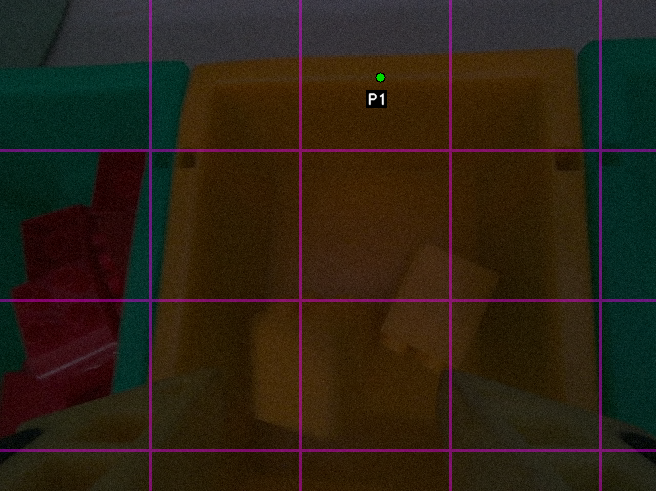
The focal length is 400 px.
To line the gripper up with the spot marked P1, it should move 1.4 cm right and 6.3 cm up.
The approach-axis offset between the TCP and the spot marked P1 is 6.4 cm.
